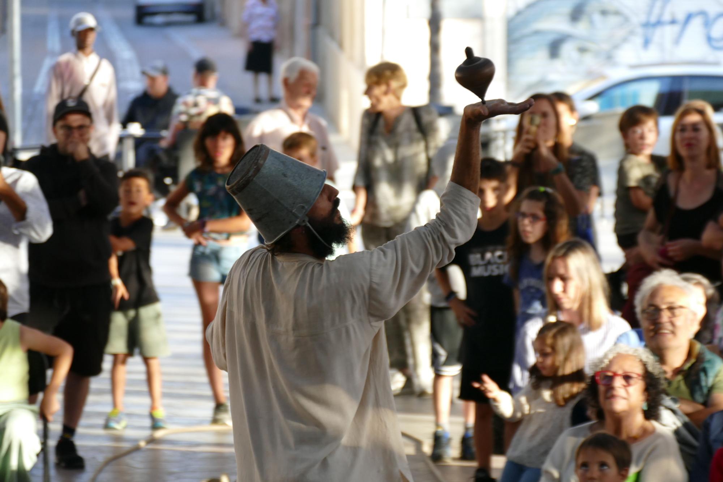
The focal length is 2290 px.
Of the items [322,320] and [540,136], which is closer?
[322,320]

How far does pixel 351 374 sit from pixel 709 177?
5834mm

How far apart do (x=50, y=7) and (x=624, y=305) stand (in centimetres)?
6195

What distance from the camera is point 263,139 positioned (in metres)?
14.8

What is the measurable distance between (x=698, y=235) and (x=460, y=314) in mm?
1272

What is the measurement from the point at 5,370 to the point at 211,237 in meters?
3.38

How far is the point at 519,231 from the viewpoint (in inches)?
444

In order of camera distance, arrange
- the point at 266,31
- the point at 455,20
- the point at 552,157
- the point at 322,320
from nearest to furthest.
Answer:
the point at 322,320 → the point at 552,157 → the point at 455,20 → the point at 266,31

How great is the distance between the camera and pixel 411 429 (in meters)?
13.2

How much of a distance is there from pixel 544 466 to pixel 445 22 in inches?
837

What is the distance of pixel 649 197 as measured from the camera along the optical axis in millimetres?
13321

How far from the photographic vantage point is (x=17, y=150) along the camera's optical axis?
22.3 meters

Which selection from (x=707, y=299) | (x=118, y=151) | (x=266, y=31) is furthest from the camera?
(x=266, y=31)

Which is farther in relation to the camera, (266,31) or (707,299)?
(266,31)

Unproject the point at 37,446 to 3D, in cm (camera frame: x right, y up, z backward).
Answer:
(-139, -88, -980)

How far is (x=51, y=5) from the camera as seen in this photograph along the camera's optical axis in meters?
74.4

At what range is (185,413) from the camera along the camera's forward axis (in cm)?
1384

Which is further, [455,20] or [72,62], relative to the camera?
[455,20]

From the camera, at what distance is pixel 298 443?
628cm

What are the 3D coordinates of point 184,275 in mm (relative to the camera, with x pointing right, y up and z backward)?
(-1650, -321, -21414)

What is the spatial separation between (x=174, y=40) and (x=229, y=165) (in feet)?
152

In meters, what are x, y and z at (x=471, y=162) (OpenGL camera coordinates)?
(0.29, 0.20, -5.96)

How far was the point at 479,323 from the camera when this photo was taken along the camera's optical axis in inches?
455
